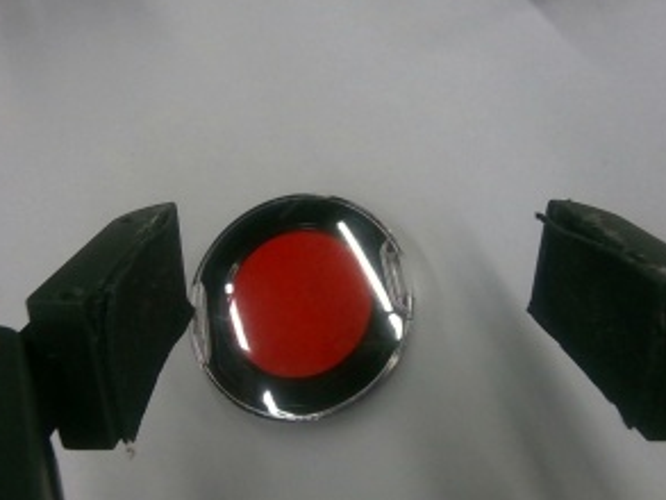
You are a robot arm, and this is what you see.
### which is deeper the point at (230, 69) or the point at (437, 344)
the point at (230, 69)

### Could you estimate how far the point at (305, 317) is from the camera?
about 12.6 cm

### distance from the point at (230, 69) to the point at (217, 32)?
about 1.9 cm

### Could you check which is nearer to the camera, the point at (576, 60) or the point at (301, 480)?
the point at (301, 480)

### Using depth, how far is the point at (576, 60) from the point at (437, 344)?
about 9.3 cm

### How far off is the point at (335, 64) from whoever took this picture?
about 16.3 cm

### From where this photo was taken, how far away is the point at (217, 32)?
about 18.0 cm

